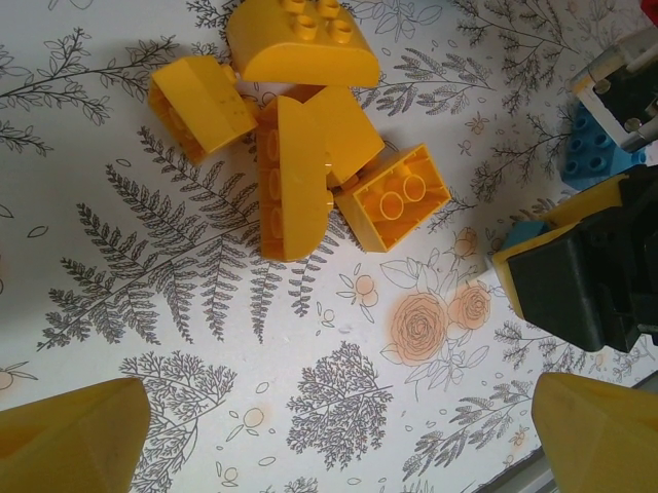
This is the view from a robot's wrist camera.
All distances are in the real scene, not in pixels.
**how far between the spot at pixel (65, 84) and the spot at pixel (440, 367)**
8.8 inches

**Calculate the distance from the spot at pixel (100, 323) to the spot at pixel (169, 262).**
1.3 inches

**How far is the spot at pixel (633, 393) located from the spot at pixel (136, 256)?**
6.3 inches

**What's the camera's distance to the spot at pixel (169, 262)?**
6.4 inches

